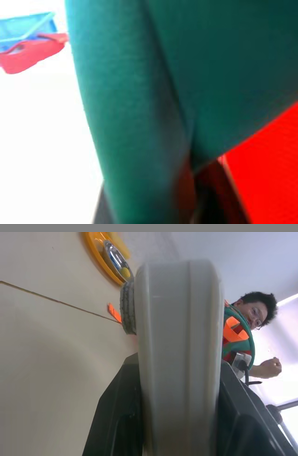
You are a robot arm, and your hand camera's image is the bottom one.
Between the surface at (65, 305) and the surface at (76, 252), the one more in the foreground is the surface at (65, 305).
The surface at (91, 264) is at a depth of 38.7 centimeters.
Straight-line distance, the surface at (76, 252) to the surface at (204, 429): 40.1 centimeters.
